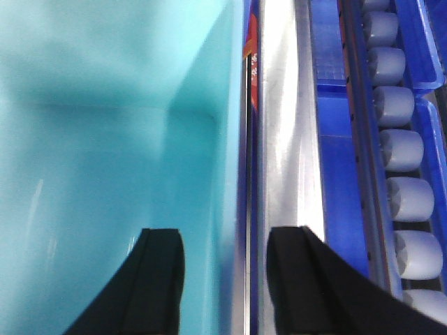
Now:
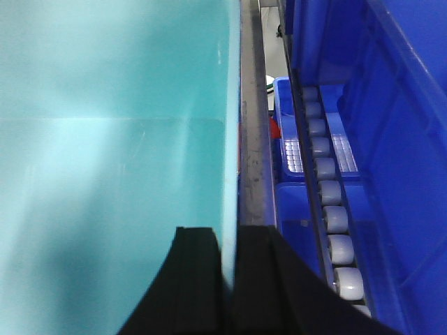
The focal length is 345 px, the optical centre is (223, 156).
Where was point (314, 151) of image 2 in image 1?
[376, 69]
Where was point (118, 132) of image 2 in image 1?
out of view
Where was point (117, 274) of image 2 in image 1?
out of view
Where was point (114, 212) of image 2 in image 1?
out of view
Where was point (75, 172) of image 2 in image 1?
out of view
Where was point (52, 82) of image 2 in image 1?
out of view
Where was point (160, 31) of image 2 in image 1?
out of view
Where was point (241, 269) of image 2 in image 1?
on the gripper
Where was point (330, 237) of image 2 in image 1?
[402, 237]
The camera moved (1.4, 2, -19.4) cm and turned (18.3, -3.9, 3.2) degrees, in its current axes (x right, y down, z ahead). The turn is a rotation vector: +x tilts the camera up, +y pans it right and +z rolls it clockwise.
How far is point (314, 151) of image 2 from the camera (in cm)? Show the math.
In image 1: (376, 69)
Lens distortion: small
With the camera's turn undone = (376, 69) rotated by (-18.3, 3.9, -3.2) degrees = (398, 171)
Shift in x = 398 - 314 = 84 px
Pixels from centre = 398 - 223 = 175 px
Depth = (focal length × move right - pixels from centre × move ahead) / shift = (345 × 1.4 - 175 × (-19.4)) / 84 = (483 - (-3395)) / 84 = 3878 / 84 = 46.2 cm
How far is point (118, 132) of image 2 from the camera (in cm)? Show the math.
In image 1: out of view, so can't triangulate
Estimated depth ≈ 23.6 cm
